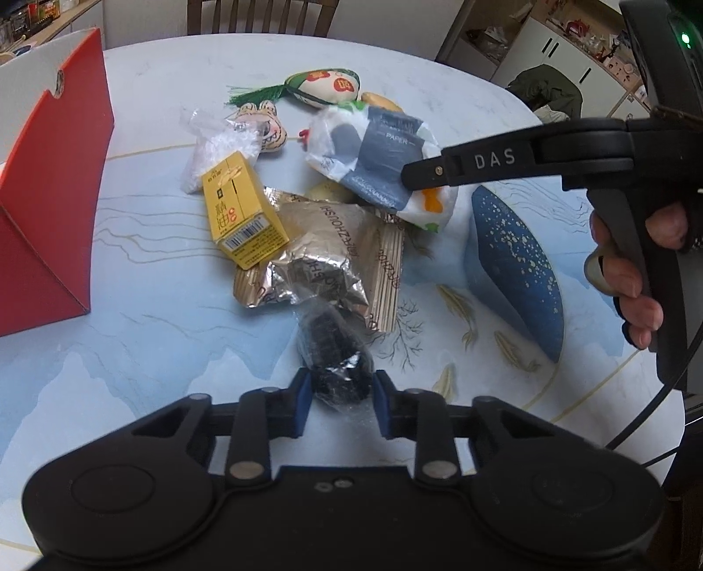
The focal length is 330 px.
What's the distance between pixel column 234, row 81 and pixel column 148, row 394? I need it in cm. The distance of pixel column 234, row 81 from pixel column 148, row 394 is about 32.7 centimeters.
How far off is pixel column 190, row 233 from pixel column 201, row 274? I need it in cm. Pixel column 190, row 233 lies at a distance from pixel column 201, row 274 of about 3.3 centimeters.
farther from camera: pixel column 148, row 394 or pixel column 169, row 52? In terms of distance to the camera, between pixel column 148, row 394 and pixel column 169, row 52 the larger belongs to pixel column 169, row 52.
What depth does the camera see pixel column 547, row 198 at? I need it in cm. From where the picture was taken, pixel column 547, row 198 is about 35.1 centimeters away.
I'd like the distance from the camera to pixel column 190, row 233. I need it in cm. The range from the camera to pixel column 190, row 233 is 19.5 centimeters.
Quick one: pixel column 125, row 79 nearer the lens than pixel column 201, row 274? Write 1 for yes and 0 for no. 0
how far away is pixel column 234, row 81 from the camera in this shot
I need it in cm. The distance between the lens and pixel column 234, row 81 is 28.9 centimeters.
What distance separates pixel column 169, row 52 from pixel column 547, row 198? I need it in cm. The 3D distance between pixel column 169, row 52 and pixel column 547, row 198 comes to 54.2 centimeters.
